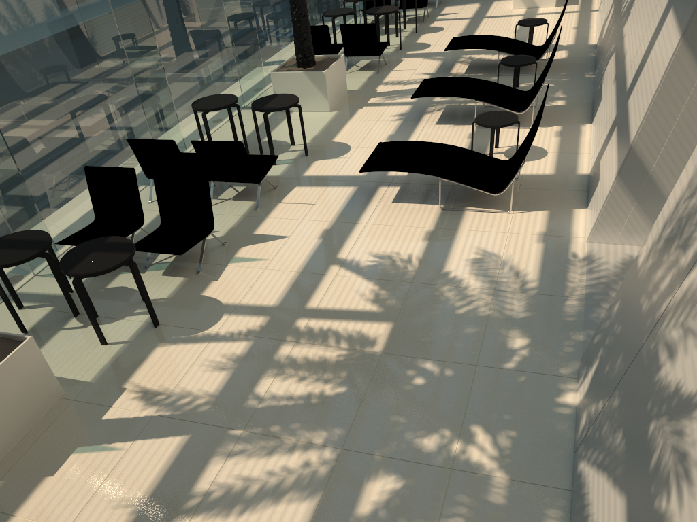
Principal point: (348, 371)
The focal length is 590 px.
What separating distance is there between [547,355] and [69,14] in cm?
655

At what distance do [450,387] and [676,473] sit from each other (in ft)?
7.80

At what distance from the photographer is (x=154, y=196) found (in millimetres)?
8208

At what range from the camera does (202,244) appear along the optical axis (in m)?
6.56

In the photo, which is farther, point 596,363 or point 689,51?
point 689,51

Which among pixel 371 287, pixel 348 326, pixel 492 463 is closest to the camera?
pixel 492 463

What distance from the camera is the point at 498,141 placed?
27.0ft

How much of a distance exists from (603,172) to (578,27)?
8396 millimetres

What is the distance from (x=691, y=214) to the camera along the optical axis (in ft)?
10.8

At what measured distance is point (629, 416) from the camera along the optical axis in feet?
10.8

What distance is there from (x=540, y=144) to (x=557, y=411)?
17.2 ft

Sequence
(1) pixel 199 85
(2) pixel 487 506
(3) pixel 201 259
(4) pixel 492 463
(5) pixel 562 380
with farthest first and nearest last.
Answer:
1. (1) pixel 199 85
2. (3) pixel 201 259
3. (5) pixel 562 380
4. (4) pixel 492 463
5. (2) pixel 487 506

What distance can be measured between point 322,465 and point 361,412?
1.94ft

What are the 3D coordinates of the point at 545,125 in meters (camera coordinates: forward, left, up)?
(8.78, -2.91, 3.64)

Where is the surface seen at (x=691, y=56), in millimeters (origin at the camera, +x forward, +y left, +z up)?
(4913, -2837, 2613)

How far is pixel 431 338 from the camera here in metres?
5.30

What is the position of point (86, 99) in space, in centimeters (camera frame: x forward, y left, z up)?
(723, 319, 332)

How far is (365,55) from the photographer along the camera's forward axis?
11551mm

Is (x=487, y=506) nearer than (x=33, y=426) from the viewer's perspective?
Yes

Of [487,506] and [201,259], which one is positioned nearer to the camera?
[487,506]

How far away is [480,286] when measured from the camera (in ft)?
19.1

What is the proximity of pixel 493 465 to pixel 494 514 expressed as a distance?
1.34 feet

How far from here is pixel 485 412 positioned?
180 inches
